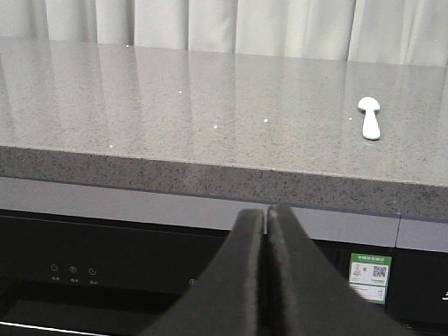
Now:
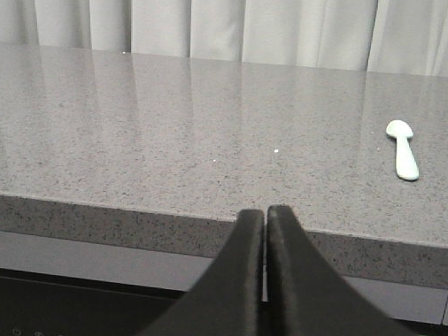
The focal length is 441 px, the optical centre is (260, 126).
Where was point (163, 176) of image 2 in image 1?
[174, 137]
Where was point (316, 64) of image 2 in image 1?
[302, 55]
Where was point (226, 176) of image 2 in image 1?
[225, 137]
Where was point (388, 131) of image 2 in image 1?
[359, 105]
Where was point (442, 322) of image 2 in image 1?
[395, 245]
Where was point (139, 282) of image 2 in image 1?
[157, 219]
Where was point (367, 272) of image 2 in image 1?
[336, 203]
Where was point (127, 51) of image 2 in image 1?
[131, 44]
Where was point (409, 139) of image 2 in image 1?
[376, 111]
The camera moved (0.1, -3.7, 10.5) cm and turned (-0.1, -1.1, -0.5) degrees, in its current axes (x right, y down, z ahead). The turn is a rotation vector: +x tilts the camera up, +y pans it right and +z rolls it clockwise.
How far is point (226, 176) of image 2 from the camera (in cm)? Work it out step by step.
Match in image 1: (225, 137)
Lens distortion: small
Without the rotation = (225, 137) rotated by (0.1, 1.1, 0.5) degrees = (233, 136)
Parallax in y = 136 - 176 = -40 px
Pixels from centre = 136 - 126 = 10 px
Depth = (focal length * move down - pixels from centre * move ahead) / parallax = (441 * (-3.7) - 10 * 10.5) / (-40) = (-1631.7 - 105) / (-40) = -1736.7 / (-40) = 43.4 cm
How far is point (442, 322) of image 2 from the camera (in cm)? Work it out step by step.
Match in image 1: (395, 245)
Lens distortion: small
Without the rotation = (395, 245) rotated by (0.1, 1.1, 0.5) degrees = (403, 246)
Parallax in y = 246 - 322 = -76 px
Pixels from centre = 246 - 126 = 120 px
Depth = (focal length * move down - pixels from centre * move ahead) / parallax = (441 * (-3.7) - 120 * 10.5) / (-76) = (-1631.7 - 1260) / (-76) = -2891.7 / (-76) = 38.0 cm
